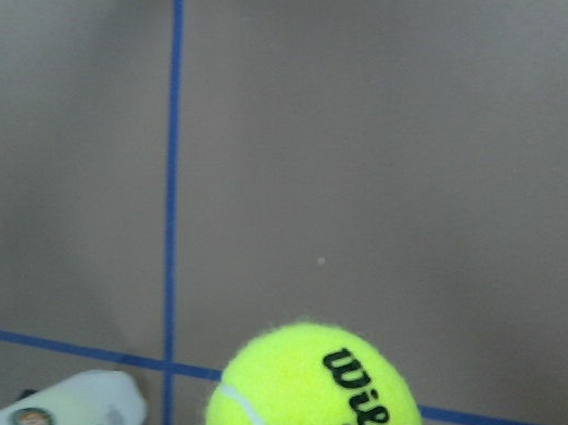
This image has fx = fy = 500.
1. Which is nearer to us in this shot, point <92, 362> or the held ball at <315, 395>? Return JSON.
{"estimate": "held ball at <315, 395>"}
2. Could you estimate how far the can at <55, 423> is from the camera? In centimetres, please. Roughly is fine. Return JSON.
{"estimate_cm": 34}
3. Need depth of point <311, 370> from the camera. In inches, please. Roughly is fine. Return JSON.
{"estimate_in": 6}
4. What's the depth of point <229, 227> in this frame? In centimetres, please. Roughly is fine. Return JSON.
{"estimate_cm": 44}
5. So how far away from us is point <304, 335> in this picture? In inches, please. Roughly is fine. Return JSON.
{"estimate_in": 6}
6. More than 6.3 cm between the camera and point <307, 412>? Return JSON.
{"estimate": true}
